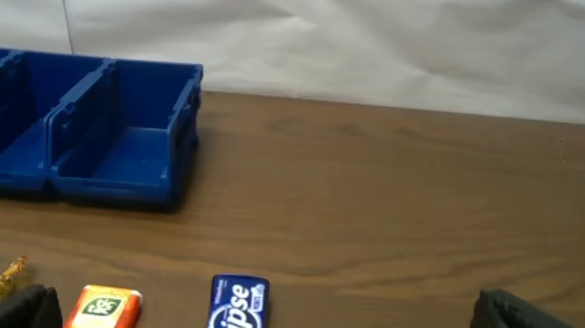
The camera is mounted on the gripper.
What side-to-side motion aligns the claw with the tray at (17, 121), in millimeters? Use a full sentence.
For the fingers to line up with the tray at (17, 121), the hand should shift 270 mm left.
How far does the camera sit from the tray at (17, 121), in millimeters? Use a full sentence.
In camera coordinates, the tray at (17, 121) has a depth of 459 mm.
